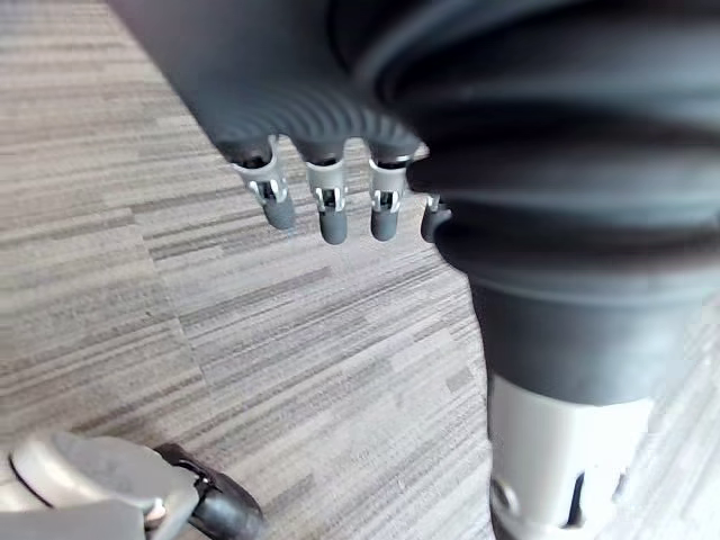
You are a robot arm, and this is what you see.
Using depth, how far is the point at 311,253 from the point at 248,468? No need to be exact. Roughly 14 inches.
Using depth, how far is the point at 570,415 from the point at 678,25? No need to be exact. Roughly 2 inches.
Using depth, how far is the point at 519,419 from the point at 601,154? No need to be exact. Roughly 2 inches.
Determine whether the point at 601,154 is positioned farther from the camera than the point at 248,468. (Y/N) N.
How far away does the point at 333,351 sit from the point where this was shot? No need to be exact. Looks like 23 inches.
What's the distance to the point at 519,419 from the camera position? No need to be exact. Approximately 3 inches.
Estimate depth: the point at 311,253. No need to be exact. Approximately 24 inches.
